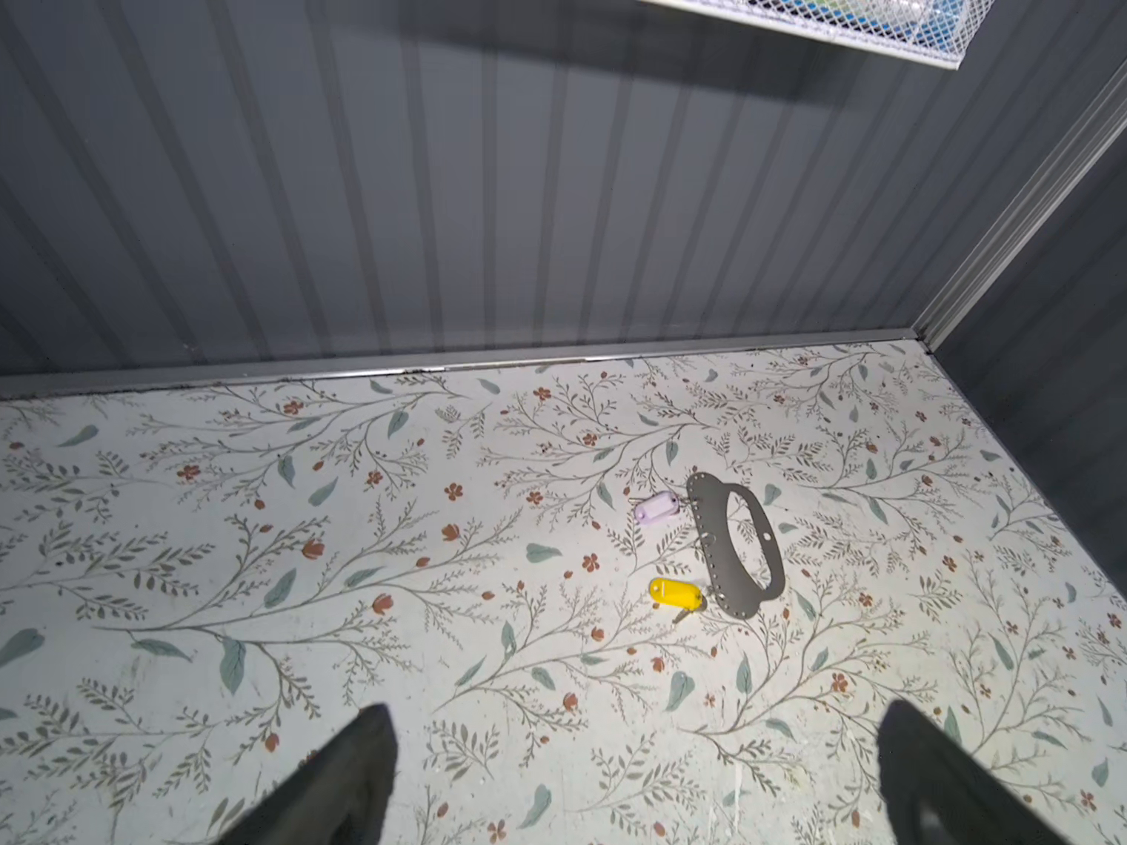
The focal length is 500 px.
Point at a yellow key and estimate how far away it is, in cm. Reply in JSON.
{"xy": [676, 590], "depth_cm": 46.1}
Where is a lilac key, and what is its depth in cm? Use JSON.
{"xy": [658, 507], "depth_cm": 49.7}
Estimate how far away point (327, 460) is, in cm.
45.4
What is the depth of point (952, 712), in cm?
45.4
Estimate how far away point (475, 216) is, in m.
0.47
